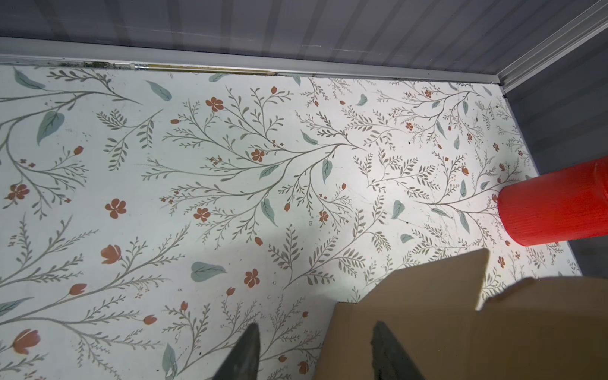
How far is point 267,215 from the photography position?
29.1 centimetres

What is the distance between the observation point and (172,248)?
0.822 ft

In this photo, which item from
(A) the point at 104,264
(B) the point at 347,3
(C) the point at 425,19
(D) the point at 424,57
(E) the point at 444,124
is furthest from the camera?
(D) the point at 424,57

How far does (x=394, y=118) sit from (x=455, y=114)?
0.151 metres

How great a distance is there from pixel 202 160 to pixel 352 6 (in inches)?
10.62

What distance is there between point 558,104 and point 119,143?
2.604 feet

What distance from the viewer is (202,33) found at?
12.76 inches

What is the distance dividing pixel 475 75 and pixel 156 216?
66.0 centimetres

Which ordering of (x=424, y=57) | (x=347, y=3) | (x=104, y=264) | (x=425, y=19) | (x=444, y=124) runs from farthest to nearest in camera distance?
(x=424, y=57) > (x=444, y=124) > (x=425, y=19) > (x=347, y=3) > (x=104, y=264)

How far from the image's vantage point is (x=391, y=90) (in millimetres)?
421

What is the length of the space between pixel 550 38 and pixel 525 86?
0.099 meters

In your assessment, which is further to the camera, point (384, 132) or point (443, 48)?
point (443, 48)

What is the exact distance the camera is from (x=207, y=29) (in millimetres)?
320

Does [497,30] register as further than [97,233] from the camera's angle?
Yes

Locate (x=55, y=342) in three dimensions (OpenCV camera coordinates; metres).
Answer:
(-0.195, 0.113, 0.206)

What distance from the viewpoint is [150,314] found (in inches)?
9.04

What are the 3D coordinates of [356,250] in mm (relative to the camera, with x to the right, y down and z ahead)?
(68, 71, 315)

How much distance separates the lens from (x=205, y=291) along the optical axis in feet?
0.816

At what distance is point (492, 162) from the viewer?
18.08 inches

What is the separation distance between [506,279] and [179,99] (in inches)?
20.85

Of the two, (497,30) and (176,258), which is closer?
(176,258)

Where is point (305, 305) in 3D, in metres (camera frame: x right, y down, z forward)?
(0.003, 0.119, 0.275)

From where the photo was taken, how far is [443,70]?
525 mm
